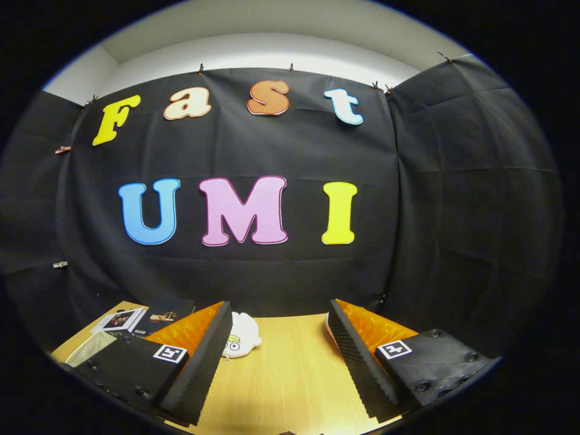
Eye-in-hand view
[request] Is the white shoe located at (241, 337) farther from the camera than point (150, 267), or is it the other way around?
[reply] point (150, 267)
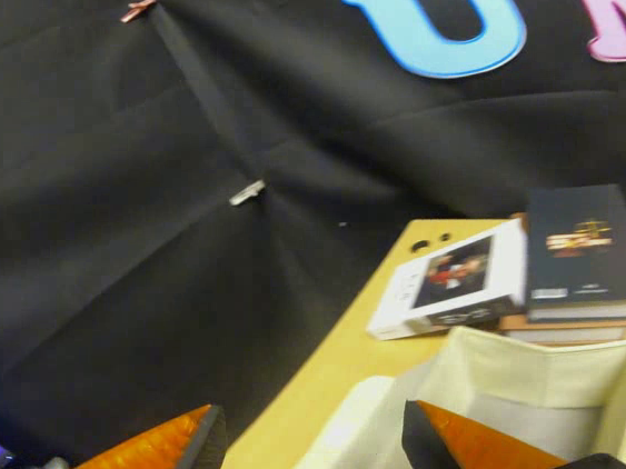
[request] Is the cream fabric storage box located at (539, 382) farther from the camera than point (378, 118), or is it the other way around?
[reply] point (378, 118)
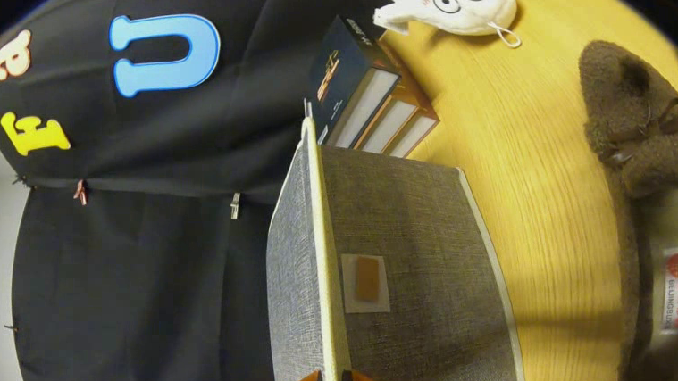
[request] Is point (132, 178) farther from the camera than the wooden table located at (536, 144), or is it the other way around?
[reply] point (132, 178)
